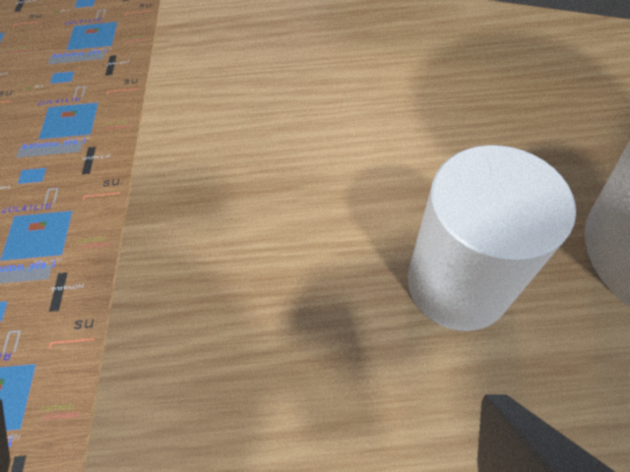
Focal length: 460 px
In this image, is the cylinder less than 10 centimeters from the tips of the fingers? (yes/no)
Yes
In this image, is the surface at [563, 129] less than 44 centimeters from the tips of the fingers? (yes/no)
Yes
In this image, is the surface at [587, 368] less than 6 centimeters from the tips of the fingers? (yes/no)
No
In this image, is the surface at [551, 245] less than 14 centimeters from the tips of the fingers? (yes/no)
Yes
